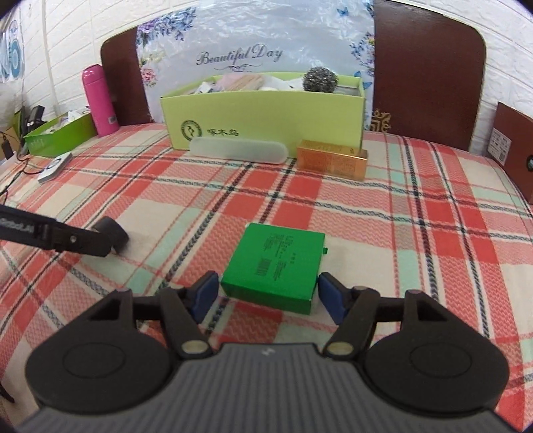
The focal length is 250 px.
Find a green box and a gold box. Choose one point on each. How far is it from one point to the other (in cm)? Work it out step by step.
Green box: at (287, 118), depth ≈ 27.6 cm
Gold box: at (324, 158), depth ≈ 27.0 cm
Gap in the image plane ≈ 6.5 cm
Depth gap = 27.6 - 27.0 = 0.6 cm
Distance = √(gap in the image plane² + depth gap²) = √(6.5² + 0.6²) = 6.5 cm
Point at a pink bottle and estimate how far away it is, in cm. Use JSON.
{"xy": [93, 77], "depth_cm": 42.1}
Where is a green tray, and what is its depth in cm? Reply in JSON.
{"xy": [76, 133], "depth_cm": 47.5}
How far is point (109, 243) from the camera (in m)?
0.164
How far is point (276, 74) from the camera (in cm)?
38.2
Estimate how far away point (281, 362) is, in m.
0.052
